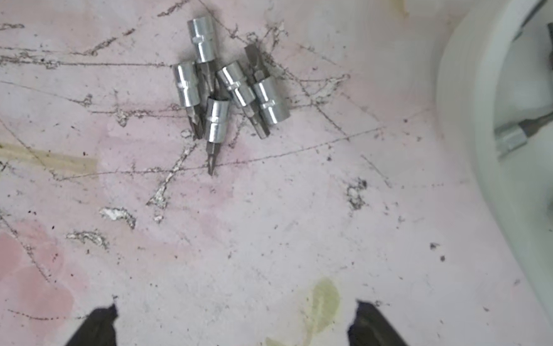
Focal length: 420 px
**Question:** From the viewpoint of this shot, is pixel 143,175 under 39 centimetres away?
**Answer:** yes

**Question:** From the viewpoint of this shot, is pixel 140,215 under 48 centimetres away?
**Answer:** yes

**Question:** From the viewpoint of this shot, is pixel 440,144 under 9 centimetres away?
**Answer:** no

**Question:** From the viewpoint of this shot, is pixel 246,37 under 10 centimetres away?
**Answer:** no

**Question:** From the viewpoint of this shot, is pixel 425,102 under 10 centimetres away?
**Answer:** no

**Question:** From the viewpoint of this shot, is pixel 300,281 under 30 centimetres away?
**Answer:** yes

